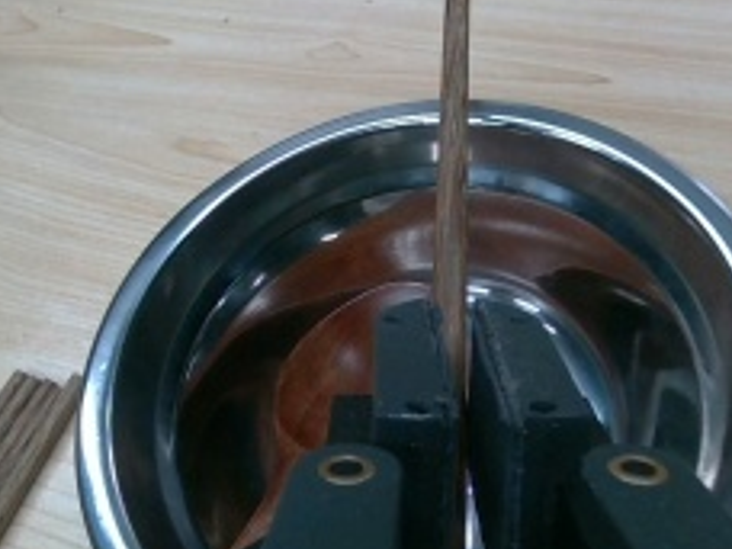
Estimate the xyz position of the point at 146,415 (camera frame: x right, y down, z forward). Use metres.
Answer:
(-0.045, 0.029, 0.143)

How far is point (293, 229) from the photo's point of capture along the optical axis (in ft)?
0.576

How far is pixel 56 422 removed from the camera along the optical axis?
19.2cm

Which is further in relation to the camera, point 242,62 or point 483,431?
point 242,62

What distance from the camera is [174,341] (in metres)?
0.156

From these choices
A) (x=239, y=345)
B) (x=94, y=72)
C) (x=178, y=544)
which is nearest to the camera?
(x=178, y=544)

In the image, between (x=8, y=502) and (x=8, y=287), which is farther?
(x=8, y=287)

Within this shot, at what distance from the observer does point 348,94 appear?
0.256 m

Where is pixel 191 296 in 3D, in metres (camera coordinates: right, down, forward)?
(-0.040, 0.005, 0.161)

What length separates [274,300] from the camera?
176mm

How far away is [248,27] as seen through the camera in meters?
0.292

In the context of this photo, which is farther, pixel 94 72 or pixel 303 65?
pixel 94 72

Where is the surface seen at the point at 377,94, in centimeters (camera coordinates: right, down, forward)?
(0.4, -6.4, 25.3)

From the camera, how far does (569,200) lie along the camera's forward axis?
0.531 ft

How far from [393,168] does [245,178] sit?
0.036 meters

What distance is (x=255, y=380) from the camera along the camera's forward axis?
0.543 feet

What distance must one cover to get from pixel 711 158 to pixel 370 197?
109mm

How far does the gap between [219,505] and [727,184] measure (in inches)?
6.58

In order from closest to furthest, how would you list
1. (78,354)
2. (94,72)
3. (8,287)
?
(78,354) < (8,287) < (94,72)

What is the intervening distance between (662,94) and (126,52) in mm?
210

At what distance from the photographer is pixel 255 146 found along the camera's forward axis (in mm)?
249

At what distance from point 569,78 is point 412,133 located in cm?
9.8
